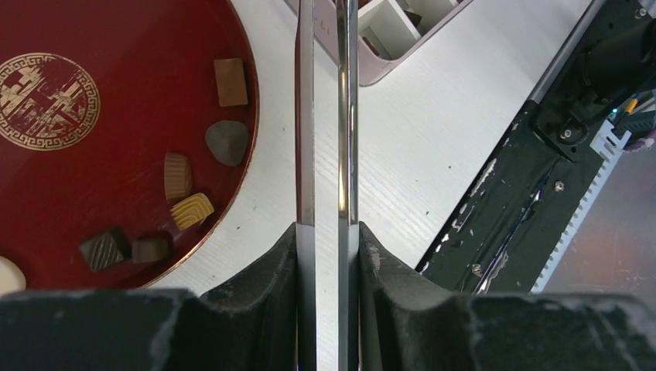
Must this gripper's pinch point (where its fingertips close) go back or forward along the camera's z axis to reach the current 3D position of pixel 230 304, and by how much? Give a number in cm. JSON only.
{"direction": "back", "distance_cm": 8.5}

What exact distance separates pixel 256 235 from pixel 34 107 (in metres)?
0.183

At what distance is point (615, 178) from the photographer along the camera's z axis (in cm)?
37.0

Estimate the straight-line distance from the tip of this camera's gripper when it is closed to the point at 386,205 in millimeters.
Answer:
164

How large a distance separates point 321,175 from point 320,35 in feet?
0.393

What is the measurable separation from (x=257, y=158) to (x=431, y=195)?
0.536ft

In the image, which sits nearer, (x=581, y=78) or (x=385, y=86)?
(x=385, y=86)

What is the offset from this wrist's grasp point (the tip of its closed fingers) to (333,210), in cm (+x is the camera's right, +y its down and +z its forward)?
(0.2, 0.2, 14.4)

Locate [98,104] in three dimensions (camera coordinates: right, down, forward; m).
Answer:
(-0.175, -0.061, 0.247)

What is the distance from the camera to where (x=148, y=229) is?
253mm

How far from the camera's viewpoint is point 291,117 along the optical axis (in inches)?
11.21

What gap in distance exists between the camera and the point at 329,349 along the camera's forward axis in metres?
0.288

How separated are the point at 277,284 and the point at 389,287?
0.027 meters

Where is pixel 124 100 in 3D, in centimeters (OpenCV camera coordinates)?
(-15.8, -6.5, 25.1)

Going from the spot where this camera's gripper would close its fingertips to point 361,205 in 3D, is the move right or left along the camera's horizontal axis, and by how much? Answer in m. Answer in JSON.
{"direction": "right", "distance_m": 0.027}

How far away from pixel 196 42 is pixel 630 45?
0.384 m

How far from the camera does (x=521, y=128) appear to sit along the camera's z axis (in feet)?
1.121

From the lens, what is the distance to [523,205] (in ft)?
1.114

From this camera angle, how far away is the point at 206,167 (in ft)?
0.862

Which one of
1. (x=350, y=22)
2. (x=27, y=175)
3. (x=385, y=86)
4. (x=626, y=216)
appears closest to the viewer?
(x=350, y=22)

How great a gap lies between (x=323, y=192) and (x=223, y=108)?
10.6 cm

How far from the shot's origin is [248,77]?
0.259 meters

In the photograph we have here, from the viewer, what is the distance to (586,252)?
0.358m

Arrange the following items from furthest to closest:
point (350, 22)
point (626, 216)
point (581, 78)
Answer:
point (626, 216) → point (581, 78) → point (350, 22)

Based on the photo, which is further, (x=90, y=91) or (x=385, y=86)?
(x=385, y=86)

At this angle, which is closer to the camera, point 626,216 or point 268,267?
point 268,267

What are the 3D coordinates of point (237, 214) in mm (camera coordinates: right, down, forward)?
(-78, 23, 274)
